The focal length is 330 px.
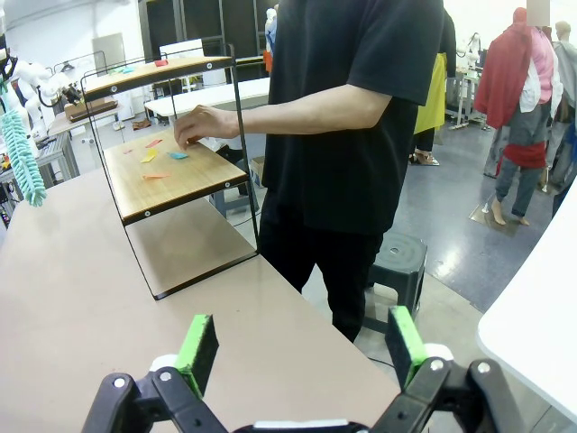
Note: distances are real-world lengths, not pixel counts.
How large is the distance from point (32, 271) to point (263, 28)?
7841mm

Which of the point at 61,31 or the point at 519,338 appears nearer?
the point at 519,338

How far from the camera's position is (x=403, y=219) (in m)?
2.181

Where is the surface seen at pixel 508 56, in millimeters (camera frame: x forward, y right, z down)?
(1474, 1345, -1041)

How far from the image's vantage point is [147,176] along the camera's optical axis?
1.734 feet

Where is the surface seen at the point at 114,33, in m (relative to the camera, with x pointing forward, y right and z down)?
(4.791, -3.321, -3.659)

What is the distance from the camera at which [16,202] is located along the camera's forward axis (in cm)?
184.4

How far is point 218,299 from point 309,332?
0.521 feet

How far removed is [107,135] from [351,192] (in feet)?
16.695

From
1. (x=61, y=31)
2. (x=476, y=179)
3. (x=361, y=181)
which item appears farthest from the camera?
(x=61, y=31)

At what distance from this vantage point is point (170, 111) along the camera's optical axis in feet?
5.617

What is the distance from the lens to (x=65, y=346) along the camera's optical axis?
413 millimetres

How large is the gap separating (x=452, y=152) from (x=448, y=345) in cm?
257.8

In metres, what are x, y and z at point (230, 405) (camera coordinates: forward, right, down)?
(0.349, -0.071, 0.218)

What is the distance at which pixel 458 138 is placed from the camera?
3591 mm

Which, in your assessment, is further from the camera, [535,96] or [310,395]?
[535,96]

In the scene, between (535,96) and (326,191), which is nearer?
(326,191)

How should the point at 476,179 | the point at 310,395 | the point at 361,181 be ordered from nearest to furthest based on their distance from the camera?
the point at 310,395, the point at 361,181, the point at 476,179

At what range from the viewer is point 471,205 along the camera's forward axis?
228.1cm

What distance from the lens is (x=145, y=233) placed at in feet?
2.217

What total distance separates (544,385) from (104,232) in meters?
0.897

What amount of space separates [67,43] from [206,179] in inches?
244.30

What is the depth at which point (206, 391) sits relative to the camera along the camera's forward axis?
36.6 cm
